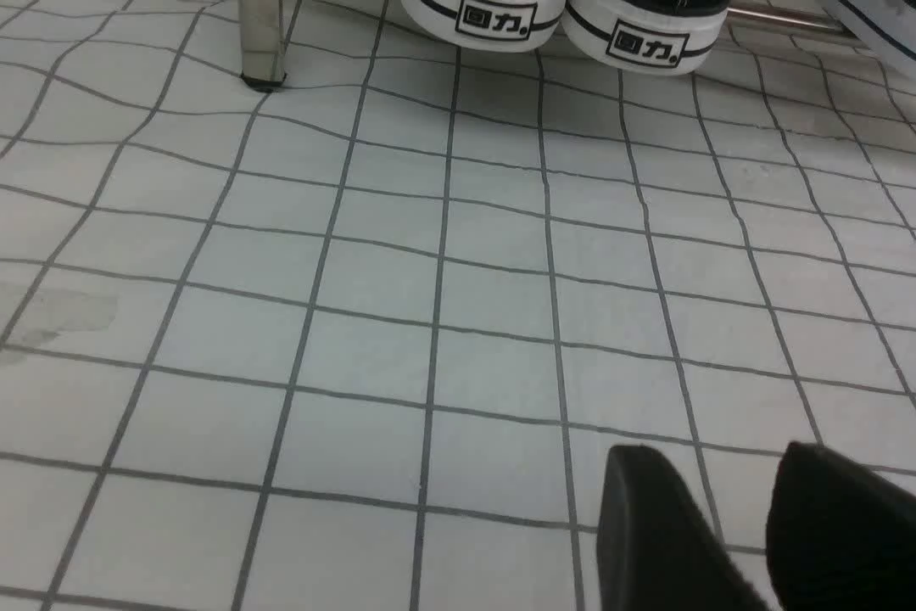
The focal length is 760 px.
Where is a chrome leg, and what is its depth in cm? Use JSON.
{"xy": [264, 42], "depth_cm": 38.0}
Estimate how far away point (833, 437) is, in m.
0.283
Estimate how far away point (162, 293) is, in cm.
28.5
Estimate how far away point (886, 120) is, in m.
0.475
